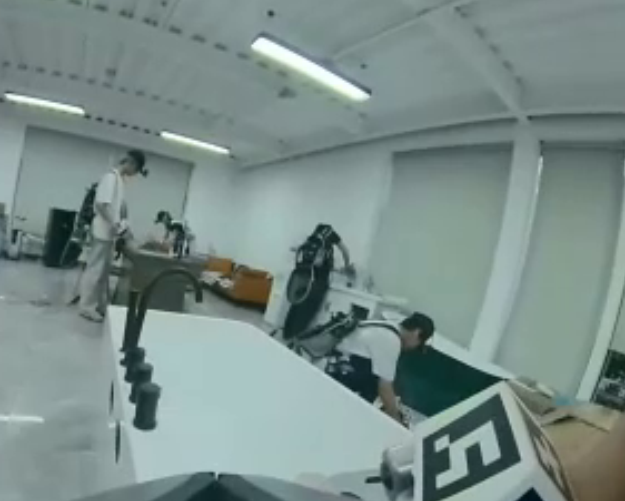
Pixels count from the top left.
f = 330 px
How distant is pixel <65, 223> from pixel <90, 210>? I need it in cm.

That's roughly 240 centimeters.

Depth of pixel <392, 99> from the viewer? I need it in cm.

The camera is 393 centimeters from pixel <392, 99>.

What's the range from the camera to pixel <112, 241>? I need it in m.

The depth is 2.69 meters.

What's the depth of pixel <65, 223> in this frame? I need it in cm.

Close to 432 centimeters.

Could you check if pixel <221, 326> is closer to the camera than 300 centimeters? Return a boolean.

True

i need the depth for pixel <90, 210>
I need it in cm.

267 centimeters.

